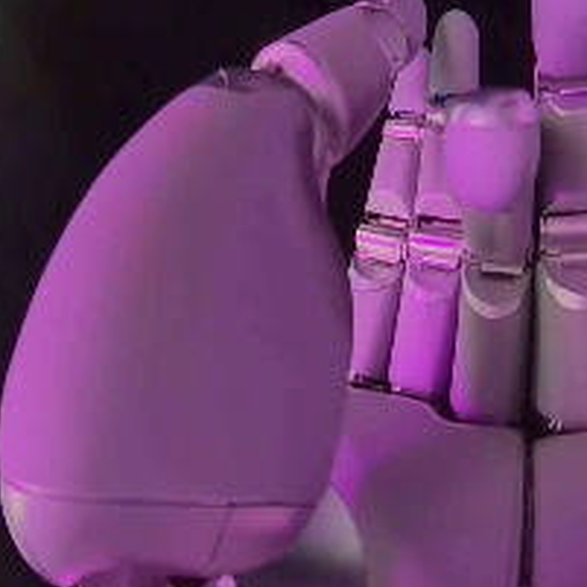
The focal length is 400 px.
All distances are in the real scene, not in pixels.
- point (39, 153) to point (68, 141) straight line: 103 millimetres
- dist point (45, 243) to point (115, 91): 325 millimetres
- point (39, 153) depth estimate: 808 millimetres
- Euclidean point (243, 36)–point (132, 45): 266 millimetres
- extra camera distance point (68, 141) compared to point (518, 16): 289 millimetres
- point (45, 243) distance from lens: 808 millimetres
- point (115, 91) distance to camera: 741 millimetres
